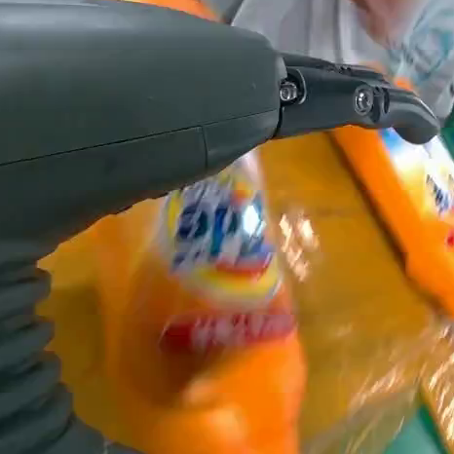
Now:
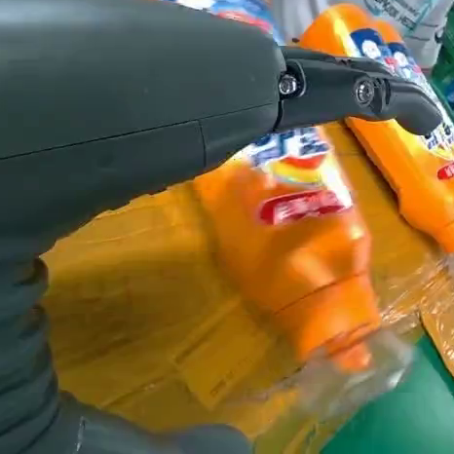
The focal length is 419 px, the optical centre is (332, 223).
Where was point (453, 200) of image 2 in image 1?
out of view
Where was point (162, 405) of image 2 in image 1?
out of view
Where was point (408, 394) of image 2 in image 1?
out of view
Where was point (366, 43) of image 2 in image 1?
hidden
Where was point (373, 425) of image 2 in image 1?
out of view
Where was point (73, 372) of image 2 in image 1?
out of view
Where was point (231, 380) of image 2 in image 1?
out of view
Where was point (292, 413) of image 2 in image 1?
out of view
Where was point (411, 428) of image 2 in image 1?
out of view
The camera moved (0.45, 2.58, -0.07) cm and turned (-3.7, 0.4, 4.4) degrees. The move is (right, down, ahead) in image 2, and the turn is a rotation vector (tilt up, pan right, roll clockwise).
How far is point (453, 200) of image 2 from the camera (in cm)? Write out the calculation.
In image 1: out of view, so can't triangulate
Estimated depth ≈ 37.1 cm
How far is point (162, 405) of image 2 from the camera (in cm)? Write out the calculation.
In image 1: out of view, so can't triangulate
Estimated depth ≈ 17.9 cm
